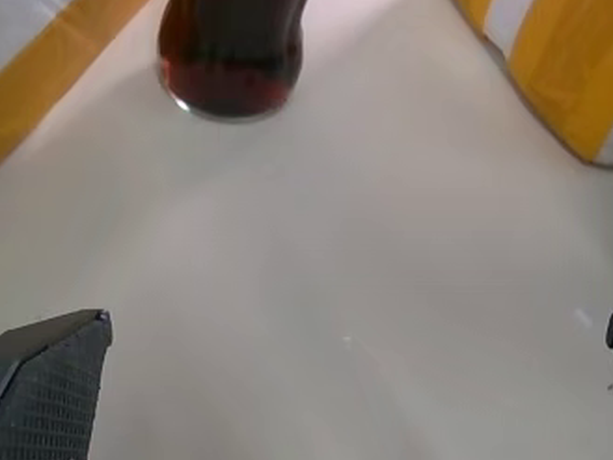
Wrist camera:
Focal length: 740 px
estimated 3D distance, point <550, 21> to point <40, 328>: 26.3 cm
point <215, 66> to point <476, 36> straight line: 14.4 cm
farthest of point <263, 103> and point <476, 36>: point <476, 36>
